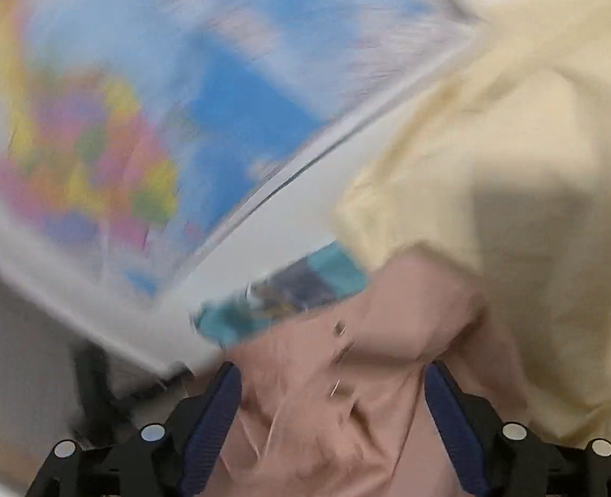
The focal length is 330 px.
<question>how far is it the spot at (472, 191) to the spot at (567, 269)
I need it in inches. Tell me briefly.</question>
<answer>About 2.7 in apart.</answer>
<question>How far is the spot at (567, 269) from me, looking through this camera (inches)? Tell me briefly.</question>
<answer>Depth: 4.7 in.</answer>
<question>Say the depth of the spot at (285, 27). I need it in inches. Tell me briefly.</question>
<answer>Around 8.1 in.</answer>
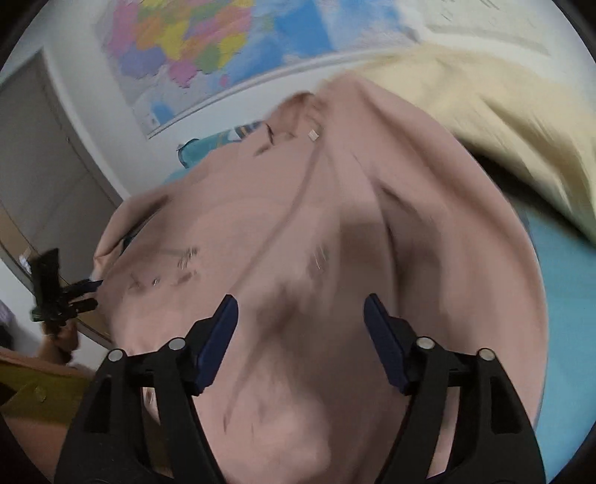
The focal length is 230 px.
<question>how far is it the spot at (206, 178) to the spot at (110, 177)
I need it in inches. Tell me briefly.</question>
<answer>About 52.7 in apart.</answer>
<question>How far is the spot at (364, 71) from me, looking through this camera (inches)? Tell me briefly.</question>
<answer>Depth: 11.2 in.</answer>
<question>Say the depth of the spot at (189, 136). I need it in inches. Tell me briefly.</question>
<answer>Around 23.5 in.</answer>
